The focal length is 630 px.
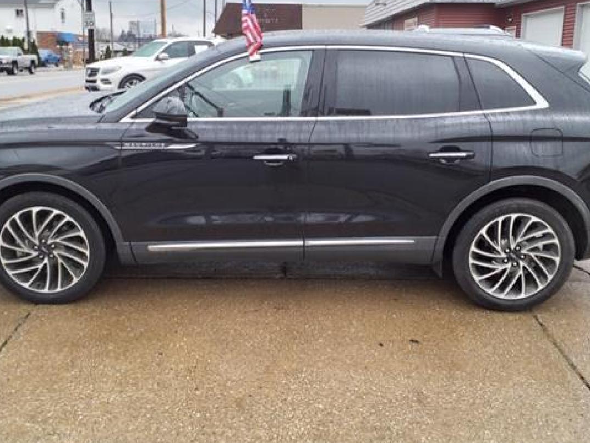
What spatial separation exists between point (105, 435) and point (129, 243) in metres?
1.43

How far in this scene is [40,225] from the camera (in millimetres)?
4018

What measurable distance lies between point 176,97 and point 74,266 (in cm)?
128

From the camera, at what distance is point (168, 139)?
3.87 m

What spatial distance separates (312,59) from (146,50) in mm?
13819

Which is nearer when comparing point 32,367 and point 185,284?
point 32,367

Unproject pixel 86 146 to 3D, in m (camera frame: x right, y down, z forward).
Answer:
(-1.29, -0.47, 3.89)

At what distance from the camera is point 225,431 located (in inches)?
114

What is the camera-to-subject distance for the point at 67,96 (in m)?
5.40

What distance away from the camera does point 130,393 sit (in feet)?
10.5

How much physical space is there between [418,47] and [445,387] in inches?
81.9

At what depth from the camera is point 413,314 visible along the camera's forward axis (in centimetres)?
409

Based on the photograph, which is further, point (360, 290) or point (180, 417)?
point (360, 290)

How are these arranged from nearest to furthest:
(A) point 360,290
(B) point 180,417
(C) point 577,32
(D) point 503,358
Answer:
(B) point 180,417 → (D) point 503,358 → (A) point 360,290 → (C) point 577,32

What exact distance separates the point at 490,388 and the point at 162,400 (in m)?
1.65

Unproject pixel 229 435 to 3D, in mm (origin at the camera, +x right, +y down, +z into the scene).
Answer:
(-294, 960, 2880)

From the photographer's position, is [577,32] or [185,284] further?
[577,32]

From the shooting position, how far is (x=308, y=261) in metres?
4.16

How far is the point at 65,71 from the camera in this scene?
51970mm

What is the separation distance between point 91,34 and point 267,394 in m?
25.3

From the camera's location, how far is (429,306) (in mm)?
4221

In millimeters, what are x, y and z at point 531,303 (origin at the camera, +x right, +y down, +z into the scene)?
(1524, 526, 4124)

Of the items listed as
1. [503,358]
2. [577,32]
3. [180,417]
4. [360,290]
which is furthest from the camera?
[577,32]
